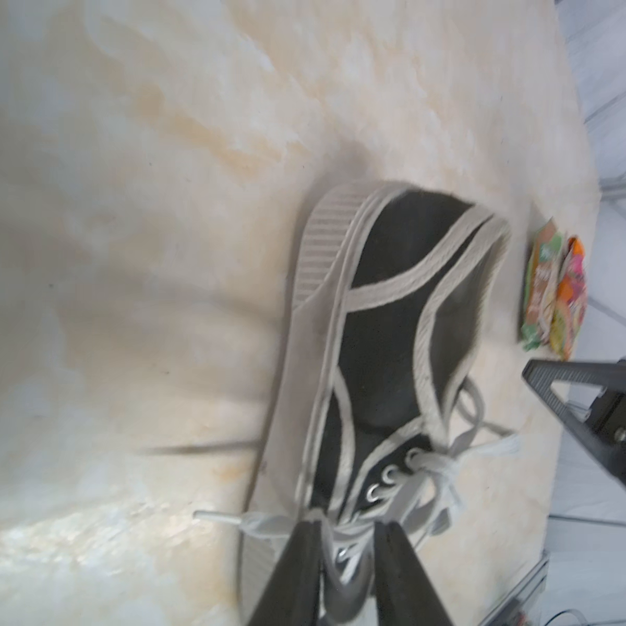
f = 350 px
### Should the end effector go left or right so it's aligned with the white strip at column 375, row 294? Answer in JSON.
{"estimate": "right"}

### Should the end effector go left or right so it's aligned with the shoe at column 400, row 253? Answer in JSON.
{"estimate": "right"}

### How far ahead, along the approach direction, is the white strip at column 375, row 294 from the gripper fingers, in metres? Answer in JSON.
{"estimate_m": 0.062}

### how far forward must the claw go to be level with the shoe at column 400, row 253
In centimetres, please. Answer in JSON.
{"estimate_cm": 7.1}

